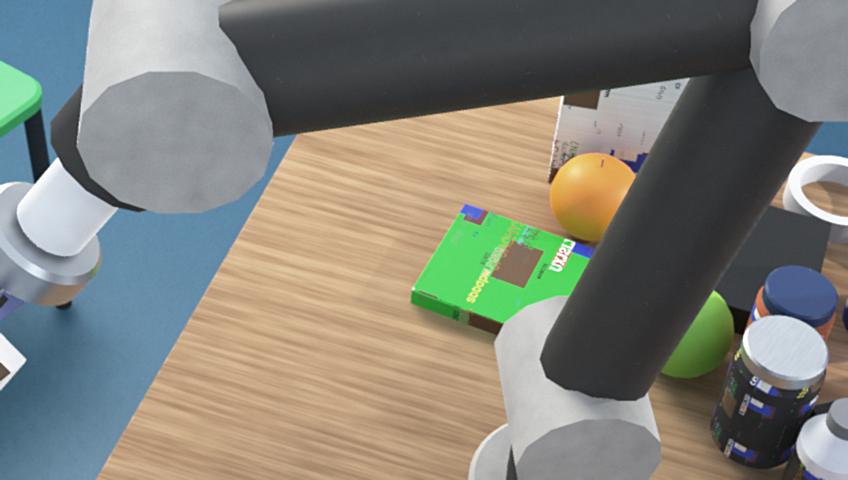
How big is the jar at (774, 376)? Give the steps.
Actual size: about 12.8 cm
Opposite edges: (744, 465), (795, 319)
Size in the image = sqrt((795 - 744)^2 + (465 - 319)^2) = 155 px
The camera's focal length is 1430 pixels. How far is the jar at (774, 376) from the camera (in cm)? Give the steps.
Distance = focal length * actual size / size in the image = 1430 * 12.8 / 155 = 118.1 cm
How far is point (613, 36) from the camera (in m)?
0.750
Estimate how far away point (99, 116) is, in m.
0.740
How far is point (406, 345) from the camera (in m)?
1.229
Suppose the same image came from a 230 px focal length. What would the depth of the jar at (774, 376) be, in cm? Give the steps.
Distance = focal length * actual size / size in the image = 230 * 12.8 / 155 = 19.0 cm
